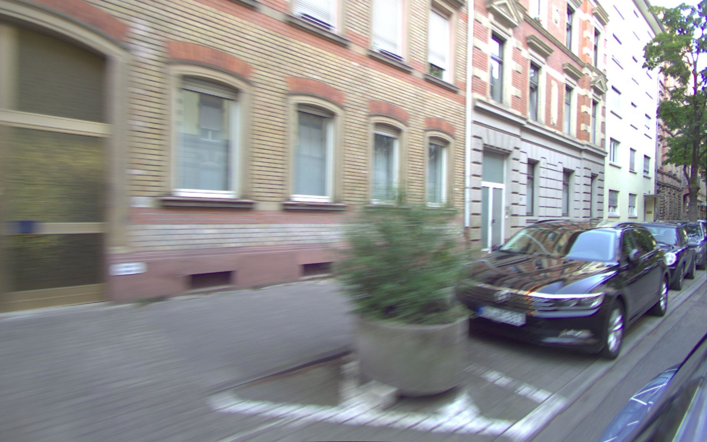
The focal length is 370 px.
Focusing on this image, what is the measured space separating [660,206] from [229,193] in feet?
117

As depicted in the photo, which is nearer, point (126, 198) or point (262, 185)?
point (126, 198)

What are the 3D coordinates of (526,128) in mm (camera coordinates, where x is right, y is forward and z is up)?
(6358, 13118, 3038)

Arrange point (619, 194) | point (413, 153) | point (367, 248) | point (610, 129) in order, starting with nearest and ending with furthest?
point (367, 248) < point (413, 153) < point (610, 129) < point (619, 194)

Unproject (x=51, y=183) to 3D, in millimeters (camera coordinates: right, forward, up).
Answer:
(-3877, 4766, 421)

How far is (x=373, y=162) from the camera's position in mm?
9095

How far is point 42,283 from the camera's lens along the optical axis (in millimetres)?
4712

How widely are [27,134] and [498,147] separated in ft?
37.6

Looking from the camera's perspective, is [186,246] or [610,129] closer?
[186,246]

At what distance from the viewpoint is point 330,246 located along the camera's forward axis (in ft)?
11.0

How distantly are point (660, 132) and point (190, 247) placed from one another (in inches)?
1361

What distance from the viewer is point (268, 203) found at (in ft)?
21.6

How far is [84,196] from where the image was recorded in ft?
16.4

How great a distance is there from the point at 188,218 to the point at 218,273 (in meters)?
1.01

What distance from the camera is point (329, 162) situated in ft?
25.4

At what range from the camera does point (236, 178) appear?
6.39m

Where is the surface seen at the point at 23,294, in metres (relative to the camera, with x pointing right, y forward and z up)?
(-4.09, 4.59, -0.94)

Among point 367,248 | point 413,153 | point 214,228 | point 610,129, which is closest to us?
point 367,248

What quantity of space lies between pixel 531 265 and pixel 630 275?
43.3 inches

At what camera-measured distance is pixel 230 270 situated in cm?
618

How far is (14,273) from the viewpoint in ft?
14.8

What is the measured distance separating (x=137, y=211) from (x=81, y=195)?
0.70 metres
